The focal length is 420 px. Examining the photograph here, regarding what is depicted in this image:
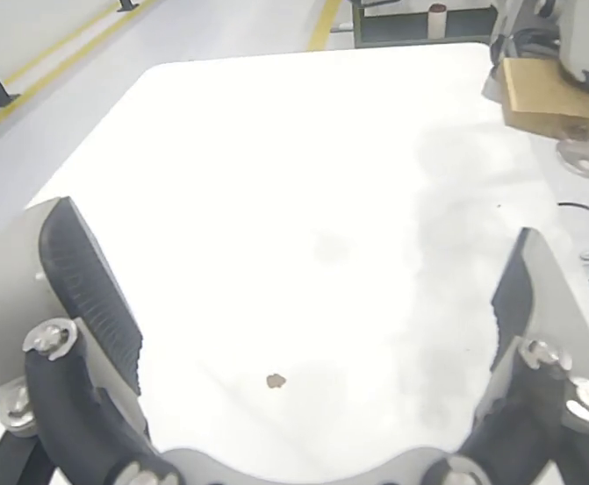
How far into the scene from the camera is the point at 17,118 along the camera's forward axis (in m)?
2.09

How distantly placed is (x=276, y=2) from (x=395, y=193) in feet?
9.50

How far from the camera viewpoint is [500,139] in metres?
0.46

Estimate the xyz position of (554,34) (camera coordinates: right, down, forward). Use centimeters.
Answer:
(10.4, -8.3, 15.4)

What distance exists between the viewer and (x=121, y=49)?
2.54m

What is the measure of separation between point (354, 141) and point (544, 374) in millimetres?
448

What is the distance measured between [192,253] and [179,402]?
14.8cm

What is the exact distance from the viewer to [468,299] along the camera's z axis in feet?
1.09

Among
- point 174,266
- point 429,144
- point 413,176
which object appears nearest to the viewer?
point 174,266

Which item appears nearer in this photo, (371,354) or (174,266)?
(371,354)

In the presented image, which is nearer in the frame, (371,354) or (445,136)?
(371,354)

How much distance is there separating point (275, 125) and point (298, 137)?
45mm

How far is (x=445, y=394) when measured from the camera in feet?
0.95

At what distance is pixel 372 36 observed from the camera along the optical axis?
1.75 m

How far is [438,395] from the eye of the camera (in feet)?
0.95

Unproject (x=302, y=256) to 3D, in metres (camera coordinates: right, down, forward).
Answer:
(0.007, 0.013, 0.393)

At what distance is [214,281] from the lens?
0.39 m

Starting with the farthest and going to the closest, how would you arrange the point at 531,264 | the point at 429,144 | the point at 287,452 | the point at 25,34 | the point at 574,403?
the point at 25,34
the point at 429,144
the point at 287,452
the point at 531,264
the point at 574,403

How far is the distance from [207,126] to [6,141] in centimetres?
185.9

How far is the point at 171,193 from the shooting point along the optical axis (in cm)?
48.9

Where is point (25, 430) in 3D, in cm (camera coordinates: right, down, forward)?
(-4.8, 3.4, 7.8)

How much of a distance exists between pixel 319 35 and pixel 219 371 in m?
2.37

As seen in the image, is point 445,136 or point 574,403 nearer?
point 574,403
